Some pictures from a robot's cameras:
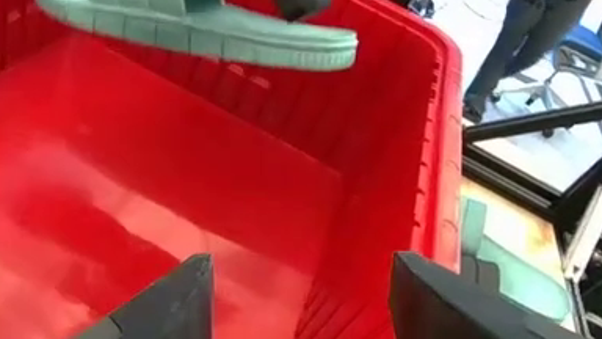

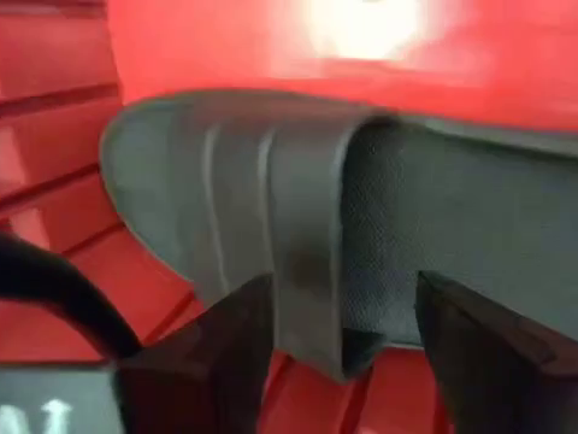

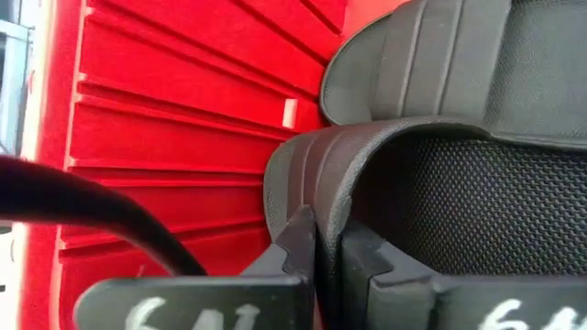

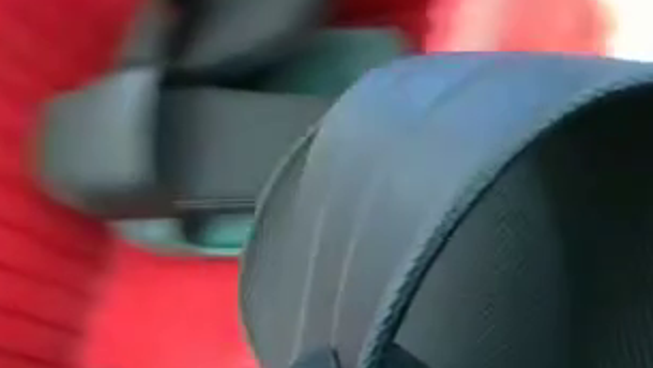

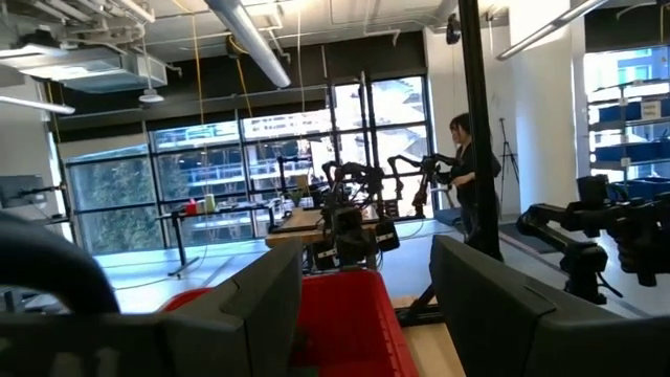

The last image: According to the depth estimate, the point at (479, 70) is eighty-one centimetres from the camera.
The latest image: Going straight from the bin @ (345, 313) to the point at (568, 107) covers four hundred seventy-six centimetres.
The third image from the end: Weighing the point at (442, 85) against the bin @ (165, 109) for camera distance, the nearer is the bin @ (165, 109).
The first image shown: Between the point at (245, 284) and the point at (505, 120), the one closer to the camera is the point at (245, 284).
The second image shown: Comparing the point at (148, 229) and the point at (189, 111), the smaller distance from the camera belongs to the point at (189, 111).
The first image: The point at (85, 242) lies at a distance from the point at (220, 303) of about thirteen centimetres.
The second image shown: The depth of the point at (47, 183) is fifteen centimetres.
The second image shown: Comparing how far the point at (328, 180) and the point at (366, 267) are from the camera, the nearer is the point at (328, 180).
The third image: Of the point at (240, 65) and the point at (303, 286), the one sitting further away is the point at (240, 65).
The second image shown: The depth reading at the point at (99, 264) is seventeen centimetres.
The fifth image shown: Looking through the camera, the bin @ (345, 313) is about seventy-three centimetres away.
